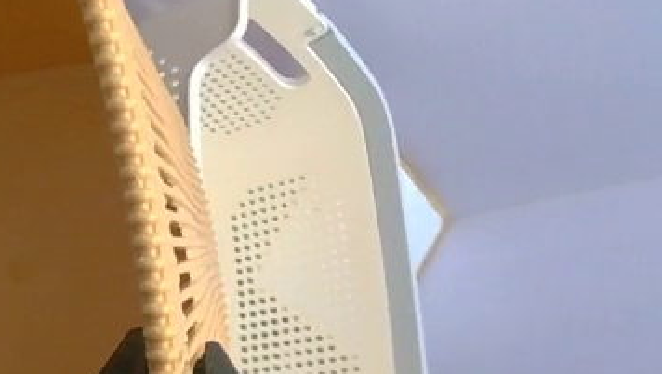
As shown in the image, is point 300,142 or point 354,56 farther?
point 300,142

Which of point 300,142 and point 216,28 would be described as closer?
point 216,28

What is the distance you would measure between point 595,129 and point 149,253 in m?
0.827

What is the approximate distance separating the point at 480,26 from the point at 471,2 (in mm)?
33

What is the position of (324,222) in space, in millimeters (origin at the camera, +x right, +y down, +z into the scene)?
(-8, 32, 715)

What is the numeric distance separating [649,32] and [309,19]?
323 mm

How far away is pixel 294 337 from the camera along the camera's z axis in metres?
0.688

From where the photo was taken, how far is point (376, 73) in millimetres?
757

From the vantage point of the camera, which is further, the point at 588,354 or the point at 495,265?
the point at 495,265

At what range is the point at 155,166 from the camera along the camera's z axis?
108 mm

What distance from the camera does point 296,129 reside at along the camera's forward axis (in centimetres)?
71.4

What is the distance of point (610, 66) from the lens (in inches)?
31.01

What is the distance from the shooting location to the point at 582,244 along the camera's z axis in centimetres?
97.3

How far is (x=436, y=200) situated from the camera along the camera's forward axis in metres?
0.983

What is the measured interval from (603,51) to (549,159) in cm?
17.8

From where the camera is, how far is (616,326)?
0.922m

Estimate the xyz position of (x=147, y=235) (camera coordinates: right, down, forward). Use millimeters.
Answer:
(-25, 6, 106)

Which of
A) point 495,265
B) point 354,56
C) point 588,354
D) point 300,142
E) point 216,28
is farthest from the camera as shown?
point 495,265

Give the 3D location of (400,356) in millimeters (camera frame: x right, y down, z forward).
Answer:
(53, 135, 648)

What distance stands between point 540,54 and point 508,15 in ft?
0.221

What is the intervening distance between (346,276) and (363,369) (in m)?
0.081

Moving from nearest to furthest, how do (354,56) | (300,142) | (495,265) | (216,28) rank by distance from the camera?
(216,28) → (354,56) → (300,142) → (495,265)

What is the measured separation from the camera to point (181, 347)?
0.356ft
